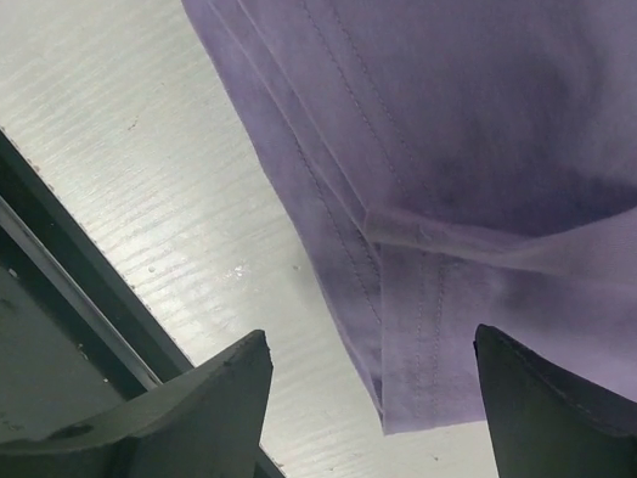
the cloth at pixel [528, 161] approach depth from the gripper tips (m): 0.04
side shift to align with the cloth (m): 0.05 right
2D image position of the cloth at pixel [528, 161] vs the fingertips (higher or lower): higher
